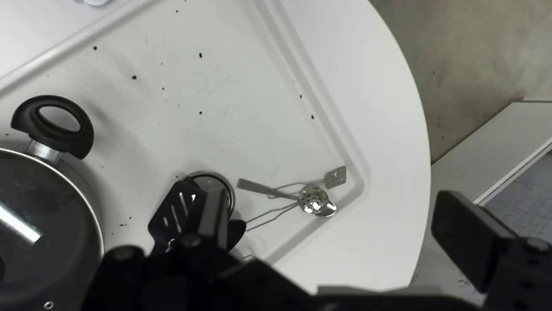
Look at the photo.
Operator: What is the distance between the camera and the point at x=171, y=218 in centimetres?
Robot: The depth of the point at x=171, y=218 is 53.0 centimetres.
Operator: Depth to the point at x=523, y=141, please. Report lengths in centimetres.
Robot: The z-distance from the camera to the point at x=523, y=141 is 154.3 centimetres.
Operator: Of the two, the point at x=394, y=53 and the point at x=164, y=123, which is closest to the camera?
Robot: In the comparison between the point at x=394, y=53 and the point at x=164, y=123, the closer to the camera is the point at x=164, y=123.
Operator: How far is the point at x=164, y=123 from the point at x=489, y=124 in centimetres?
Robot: The 3D distance between the point at x=164, y=123 and the point at x=489, y=124 comes to 168.2 centimetres.
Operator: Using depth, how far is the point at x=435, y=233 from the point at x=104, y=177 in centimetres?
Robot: As the crow flies, the point at x=435, y=233 to the point at x=104, y=177 is 46.5 centimetres.
